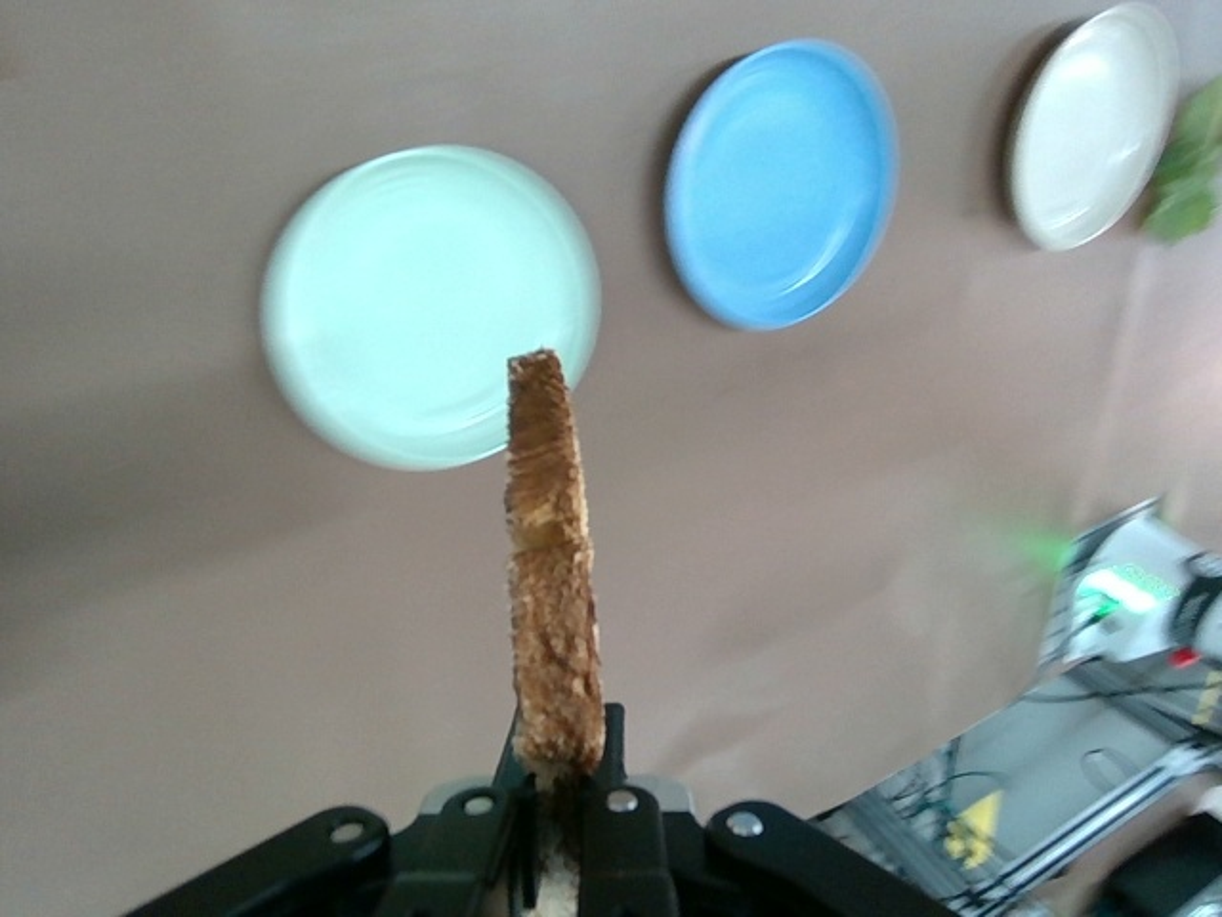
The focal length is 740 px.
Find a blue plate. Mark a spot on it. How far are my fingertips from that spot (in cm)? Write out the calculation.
Where the fingertips would meet: at (570, 746), depth ≈ 16.4 cm
Blue plate: at (783, 182), depth ≈ 55.4 cm
Ahead = object depth − fingertip depth = 55.4 − 16.4 = 39.0 cm
Right of the fingertips ≈ 13.6 cm
Down from the fingertips ≈ -27.6 cm
Straight-line distance = √(ahead² + right² + down²) = √(39.0² + 13.6² + (-27.6)²) = 49.7 cm
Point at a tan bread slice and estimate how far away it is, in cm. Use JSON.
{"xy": [550, 574], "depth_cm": 12.1}
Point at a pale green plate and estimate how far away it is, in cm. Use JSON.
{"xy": [430, 306], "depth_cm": 47.3}
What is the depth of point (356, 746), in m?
0.58
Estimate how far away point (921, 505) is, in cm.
79.7
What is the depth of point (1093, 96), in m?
0.67
